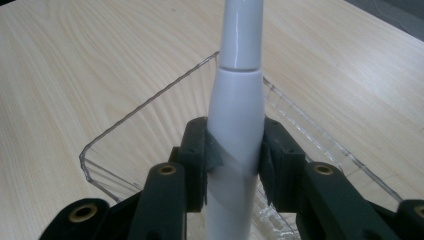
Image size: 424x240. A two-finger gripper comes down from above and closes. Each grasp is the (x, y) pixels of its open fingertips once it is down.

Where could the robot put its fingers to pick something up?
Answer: [[137, 128], [140, 97]]

